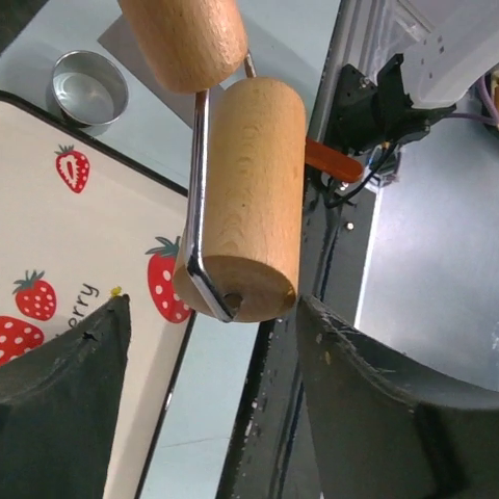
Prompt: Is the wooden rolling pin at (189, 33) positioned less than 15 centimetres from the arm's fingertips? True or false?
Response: True

